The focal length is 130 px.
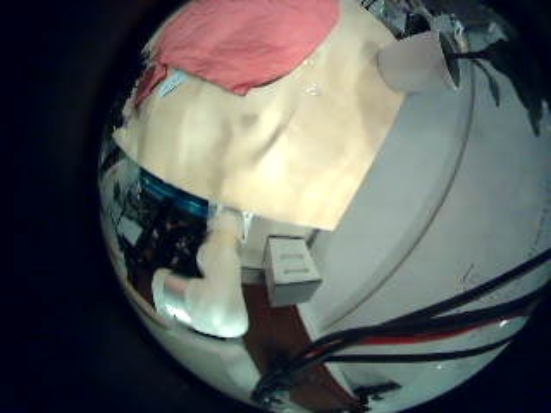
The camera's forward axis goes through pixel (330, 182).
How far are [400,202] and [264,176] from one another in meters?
0.72

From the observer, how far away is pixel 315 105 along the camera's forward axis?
0.28 metres

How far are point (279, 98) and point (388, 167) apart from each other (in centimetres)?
77.9

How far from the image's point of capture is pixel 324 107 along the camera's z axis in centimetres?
29.4

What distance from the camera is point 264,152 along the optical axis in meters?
0.27

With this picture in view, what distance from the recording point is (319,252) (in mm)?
1107

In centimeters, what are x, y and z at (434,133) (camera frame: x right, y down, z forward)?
(63.3, -29.5, 62.0)

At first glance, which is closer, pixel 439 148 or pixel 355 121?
pixel 355 121

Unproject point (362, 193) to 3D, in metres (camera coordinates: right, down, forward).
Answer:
(0.236, 0.087, 0.942)

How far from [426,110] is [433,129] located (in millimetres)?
171

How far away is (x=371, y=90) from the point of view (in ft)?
1.06

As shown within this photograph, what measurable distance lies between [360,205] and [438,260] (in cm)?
60.6

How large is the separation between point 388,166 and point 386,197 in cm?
21.4

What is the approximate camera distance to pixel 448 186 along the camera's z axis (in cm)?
51.5

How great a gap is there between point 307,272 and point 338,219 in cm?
80.9

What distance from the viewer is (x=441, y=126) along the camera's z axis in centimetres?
58.8

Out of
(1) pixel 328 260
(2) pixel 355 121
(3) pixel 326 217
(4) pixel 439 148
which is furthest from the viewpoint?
(1) pixel 328 260

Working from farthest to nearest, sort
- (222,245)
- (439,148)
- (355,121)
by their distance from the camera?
(439,148), (355,121), (222,245)

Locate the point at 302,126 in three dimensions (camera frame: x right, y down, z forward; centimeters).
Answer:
(-6.8, -13.2, 28.9)

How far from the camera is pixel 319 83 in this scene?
0.26m

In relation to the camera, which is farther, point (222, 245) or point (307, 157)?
point (307, 157)

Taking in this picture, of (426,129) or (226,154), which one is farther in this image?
(426,129)

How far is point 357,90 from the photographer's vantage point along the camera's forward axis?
30.8cm
